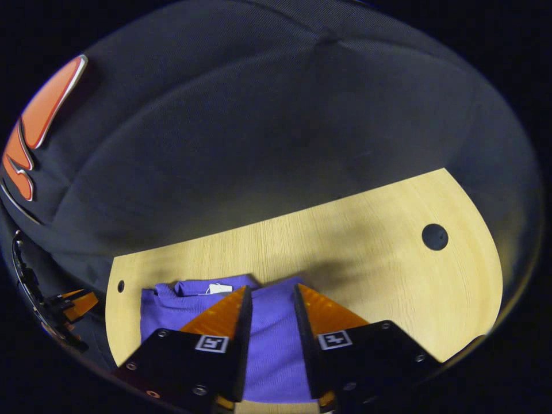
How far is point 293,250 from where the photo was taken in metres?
0.304

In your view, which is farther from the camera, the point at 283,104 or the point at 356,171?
the point at 356,171

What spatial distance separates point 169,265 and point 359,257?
0.412 m

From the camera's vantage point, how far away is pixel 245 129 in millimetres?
169

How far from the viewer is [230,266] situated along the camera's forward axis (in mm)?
323

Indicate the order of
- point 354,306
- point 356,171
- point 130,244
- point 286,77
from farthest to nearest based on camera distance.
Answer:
point 130,244 → point 356,171 → point 354,306 → point 286,77

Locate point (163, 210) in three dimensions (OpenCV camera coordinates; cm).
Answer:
(-19.7, 0.5, 28.1)

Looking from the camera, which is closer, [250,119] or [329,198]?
[250,119]

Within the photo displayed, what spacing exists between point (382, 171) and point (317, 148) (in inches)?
5.60

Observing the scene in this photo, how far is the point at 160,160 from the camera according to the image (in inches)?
7.18

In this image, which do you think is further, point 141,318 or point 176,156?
point 141,318

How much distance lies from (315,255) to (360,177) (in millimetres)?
161

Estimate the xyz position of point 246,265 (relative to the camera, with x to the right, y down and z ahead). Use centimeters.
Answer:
(-5.2, 12.0, 31.5)

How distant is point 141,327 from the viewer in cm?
24.2

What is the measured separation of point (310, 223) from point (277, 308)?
0.569ft

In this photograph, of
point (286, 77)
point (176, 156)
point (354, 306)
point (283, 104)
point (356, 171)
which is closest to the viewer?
point (286, 77)

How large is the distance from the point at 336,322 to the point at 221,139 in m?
0.204

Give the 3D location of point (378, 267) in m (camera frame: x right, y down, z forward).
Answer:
(0.156, 0.102, 0.234)

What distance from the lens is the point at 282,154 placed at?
0.214 metres

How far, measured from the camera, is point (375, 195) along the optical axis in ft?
1.026

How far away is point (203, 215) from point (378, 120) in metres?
0.325

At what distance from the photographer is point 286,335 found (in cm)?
20.0

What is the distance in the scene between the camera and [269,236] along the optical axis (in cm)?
34.0
